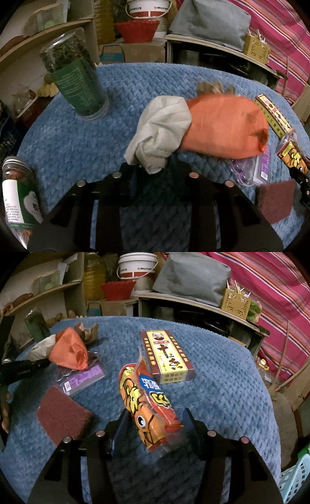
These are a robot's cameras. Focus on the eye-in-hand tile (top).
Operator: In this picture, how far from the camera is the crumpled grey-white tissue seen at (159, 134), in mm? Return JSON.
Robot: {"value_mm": 92}
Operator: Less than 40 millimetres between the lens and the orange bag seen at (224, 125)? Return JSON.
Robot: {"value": false}
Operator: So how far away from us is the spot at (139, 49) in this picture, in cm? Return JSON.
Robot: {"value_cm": 45.9}
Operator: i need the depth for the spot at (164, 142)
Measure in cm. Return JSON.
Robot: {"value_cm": 9.2}
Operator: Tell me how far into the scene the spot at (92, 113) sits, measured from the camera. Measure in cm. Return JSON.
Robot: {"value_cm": 15.1}
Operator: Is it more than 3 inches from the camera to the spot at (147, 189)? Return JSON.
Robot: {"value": true}
